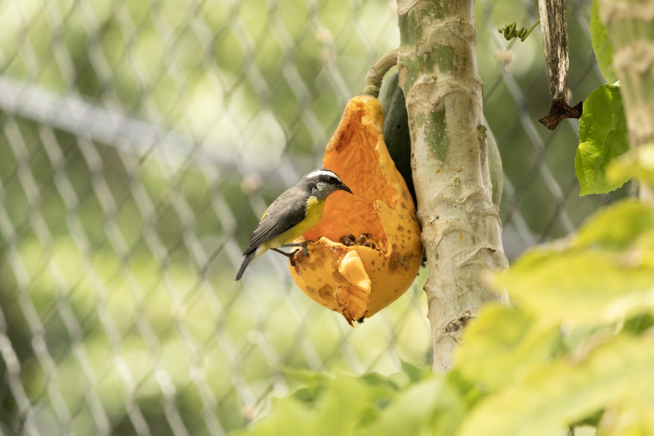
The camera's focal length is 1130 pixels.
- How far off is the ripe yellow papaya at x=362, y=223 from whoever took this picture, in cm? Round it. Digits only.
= 94
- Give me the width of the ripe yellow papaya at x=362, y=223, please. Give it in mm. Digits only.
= 92
